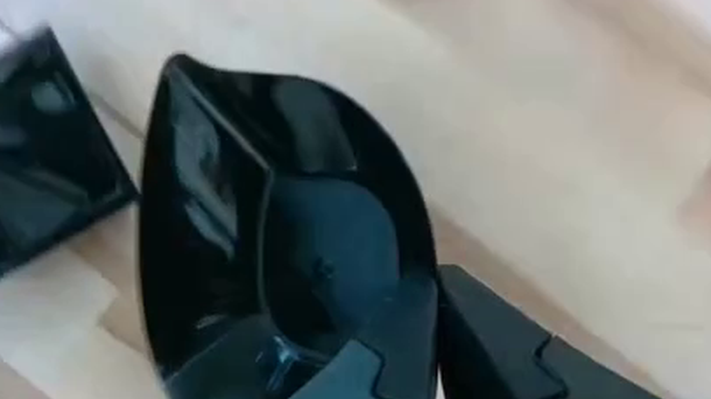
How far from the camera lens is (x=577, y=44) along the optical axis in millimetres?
188

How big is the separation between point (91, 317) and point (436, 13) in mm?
158

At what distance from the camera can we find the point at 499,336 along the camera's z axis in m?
0.074

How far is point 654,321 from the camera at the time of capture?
18.5 cm

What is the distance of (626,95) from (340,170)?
0.111m

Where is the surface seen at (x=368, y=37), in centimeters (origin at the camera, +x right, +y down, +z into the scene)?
(0.5, -5.5, 19.5)

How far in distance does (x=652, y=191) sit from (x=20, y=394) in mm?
228

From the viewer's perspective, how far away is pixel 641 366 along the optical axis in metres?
0.186

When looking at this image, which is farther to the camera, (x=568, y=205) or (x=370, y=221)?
(x=568, y=205)

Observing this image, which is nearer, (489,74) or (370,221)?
(370,221)

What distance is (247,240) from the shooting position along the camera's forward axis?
141 mm

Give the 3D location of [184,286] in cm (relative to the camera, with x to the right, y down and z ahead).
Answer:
(-4.3, 2.2, 14.7)

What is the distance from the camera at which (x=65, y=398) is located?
203 millimetres

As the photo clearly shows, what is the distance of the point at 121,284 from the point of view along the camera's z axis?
20.2 cm

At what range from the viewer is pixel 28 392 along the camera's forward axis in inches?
8.06

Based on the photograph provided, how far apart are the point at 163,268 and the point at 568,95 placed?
5.41 inches

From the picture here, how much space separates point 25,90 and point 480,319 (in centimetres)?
17.9

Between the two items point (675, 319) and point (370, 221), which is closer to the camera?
point (370, 221)

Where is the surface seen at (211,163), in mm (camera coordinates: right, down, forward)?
(-35, -9, 144)

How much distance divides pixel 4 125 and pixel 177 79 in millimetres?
88

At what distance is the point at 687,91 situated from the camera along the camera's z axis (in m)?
0.185
